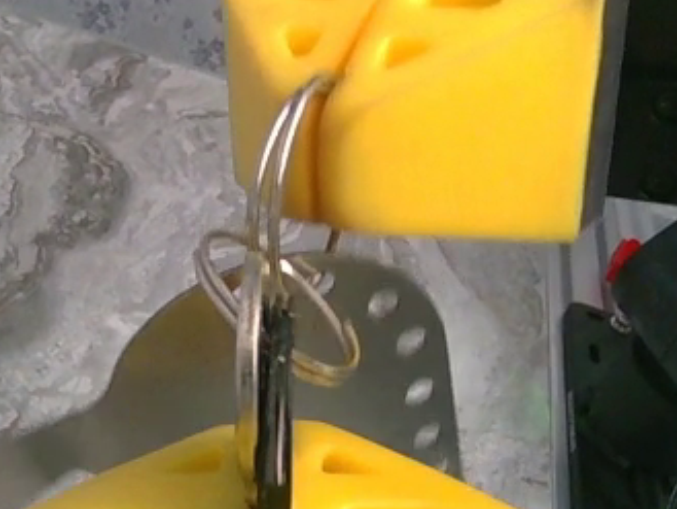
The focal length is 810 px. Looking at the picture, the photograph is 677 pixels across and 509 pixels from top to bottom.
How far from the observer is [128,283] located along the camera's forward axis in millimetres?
471

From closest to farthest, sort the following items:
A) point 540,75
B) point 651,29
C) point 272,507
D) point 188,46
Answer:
point 272,507
point 540,75
point 651,29
point 188,46

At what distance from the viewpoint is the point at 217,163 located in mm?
576

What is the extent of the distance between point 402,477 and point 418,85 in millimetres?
39

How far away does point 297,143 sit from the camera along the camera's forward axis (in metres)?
0.085

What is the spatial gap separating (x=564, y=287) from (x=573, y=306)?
1.30 inches

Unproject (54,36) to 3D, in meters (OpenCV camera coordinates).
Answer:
(-0.236, -0.181, 0.639)

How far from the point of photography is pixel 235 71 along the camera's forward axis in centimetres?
10.2

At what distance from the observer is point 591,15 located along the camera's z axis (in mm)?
90

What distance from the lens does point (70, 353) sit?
1.392ft

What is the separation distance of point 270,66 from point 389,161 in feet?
0.058

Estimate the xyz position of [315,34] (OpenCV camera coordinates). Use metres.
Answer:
(-0.003, -0.026, 0.094)

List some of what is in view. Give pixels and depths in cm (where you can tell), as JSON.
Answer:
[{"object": "thin silver keyring", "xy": [250, 351]}, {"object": "key", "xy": [276, 386], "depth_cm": 6.8}]

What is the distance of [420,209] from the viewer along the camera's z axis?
0.093 meters

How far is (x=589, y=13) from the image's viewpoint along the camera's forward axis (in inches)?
3.54

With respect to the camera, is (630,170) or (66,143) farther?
(66,143)

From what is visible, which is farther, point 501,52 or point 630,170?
point 630,170
